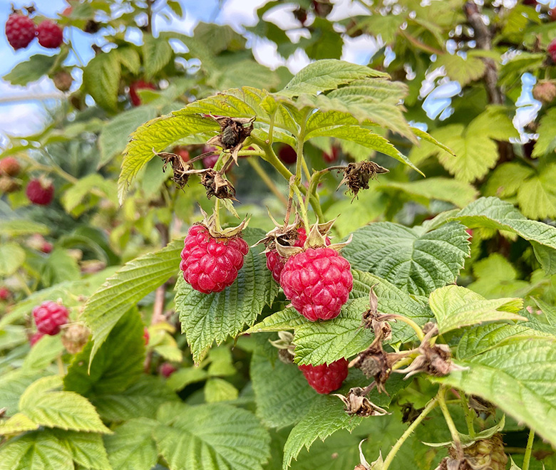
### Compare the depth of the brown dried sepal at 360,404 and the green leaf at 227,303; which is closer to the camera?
The brown dried sepal is nearer the lens.

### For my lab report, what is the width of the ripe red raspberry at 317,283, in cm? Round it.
About 2 cm.

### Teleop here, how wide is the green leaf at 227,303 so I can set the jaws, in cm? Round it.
Around 3 cm, I'd say.

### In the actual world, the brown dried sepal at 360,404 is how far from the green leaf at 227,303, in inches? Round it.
That's roughly 2 in.

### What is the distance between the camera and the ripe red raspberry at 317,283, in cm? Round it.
Depth: 18 cm.

